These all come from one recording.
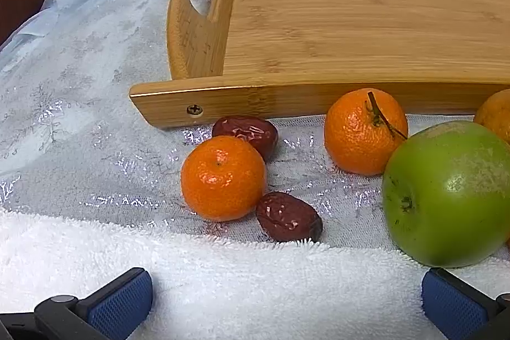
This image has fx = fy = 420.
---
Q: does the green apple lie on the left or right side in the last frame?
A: right
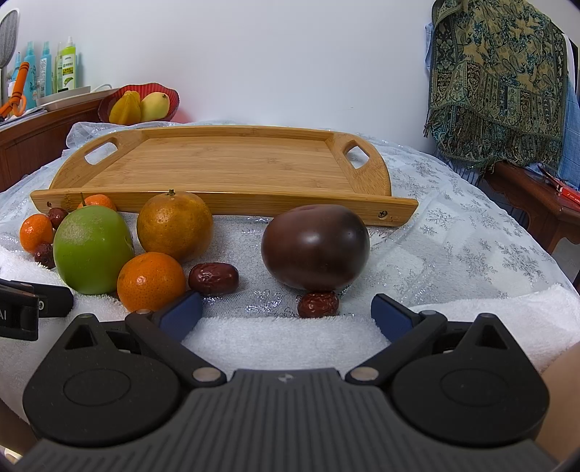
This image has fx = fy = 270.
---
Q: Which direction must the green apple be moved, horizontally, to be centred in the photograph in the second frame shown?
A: right
